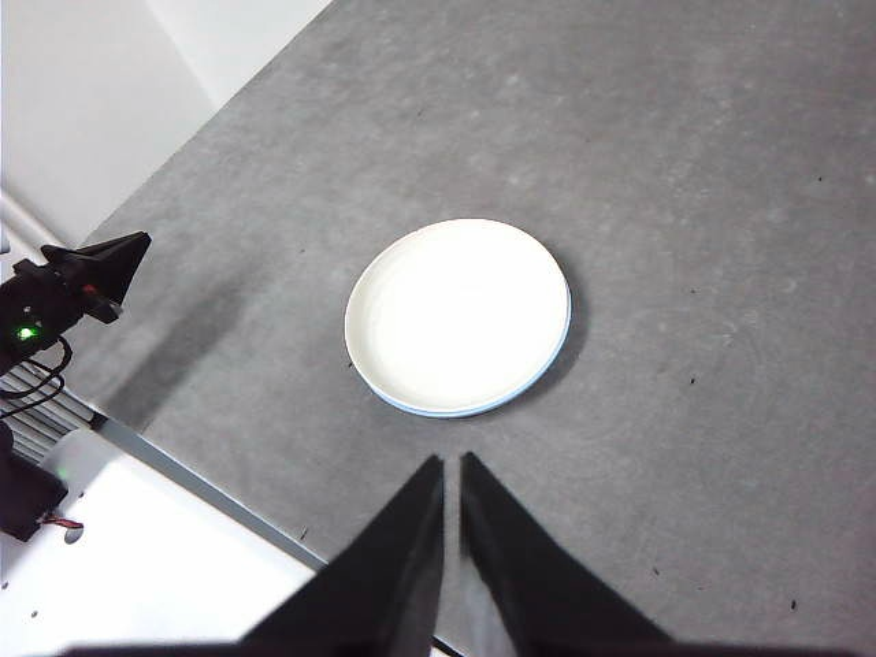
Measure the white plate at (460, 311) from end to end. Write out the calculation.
True size ≈ 19.6 cm
Edge pixels: (360, 372), (556, 263)
Apparent size = √((556 − 360)² + (372 − 263)²) = 224 px
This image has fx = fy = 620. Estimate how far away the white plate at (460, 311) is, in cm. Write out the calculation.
Depth = focal length × true size ÷ apparent size = 620 × 19.6 ÷ 224 = 54.2 cm
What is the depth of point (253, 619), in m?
0.465
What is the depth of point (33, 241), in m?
1.352
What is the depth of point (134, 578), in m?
0.510
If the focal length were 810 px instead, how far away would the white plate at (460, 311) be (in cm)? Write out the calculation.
Depth = focal length × true size ÷ apparent size = 810 × 19.6 ÷ 224 = 70.9 cm
